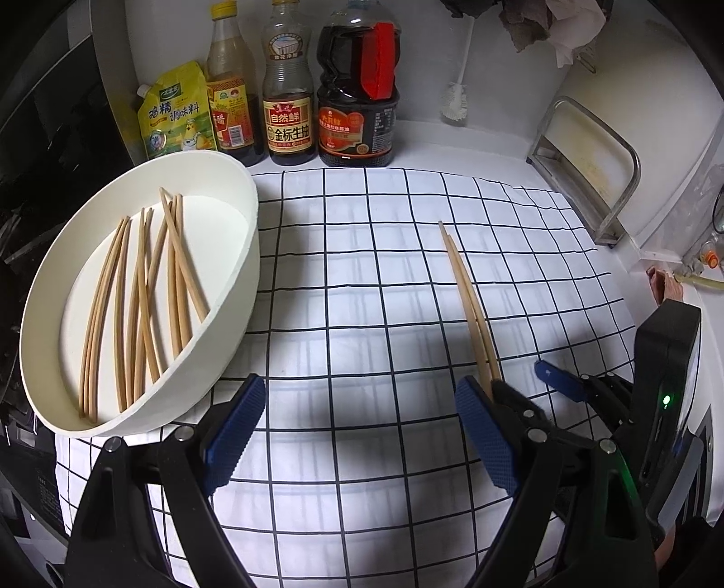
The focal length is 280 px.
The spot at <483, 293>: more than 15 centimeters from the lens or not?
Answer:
Yep
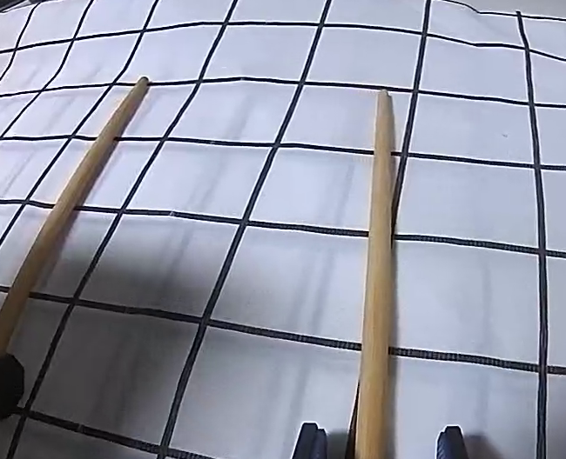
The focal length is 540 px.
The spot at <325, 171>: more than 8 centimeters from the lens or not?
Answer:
Yep
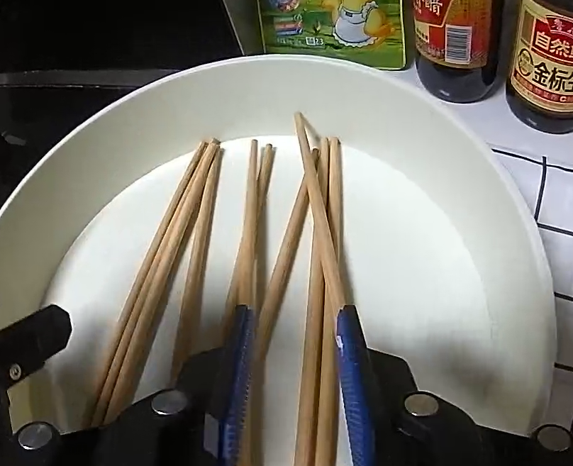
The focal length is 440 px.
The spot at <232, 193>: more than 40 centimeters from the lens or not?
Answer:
Nope
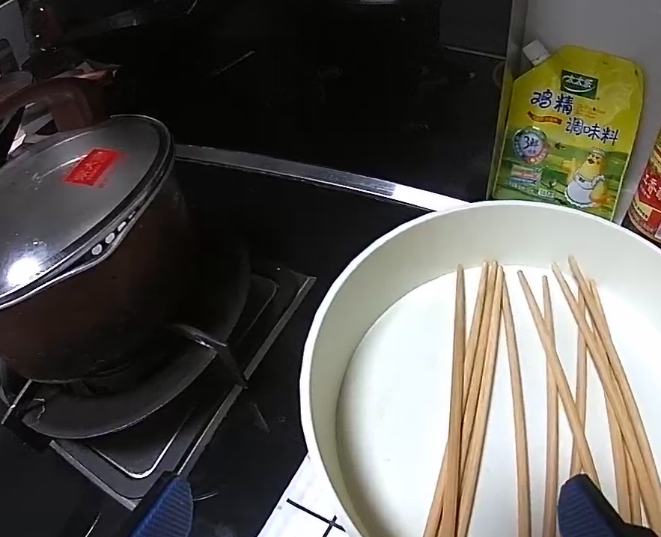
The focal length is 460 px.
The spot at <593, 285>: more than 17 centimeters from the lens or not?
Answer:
Yep
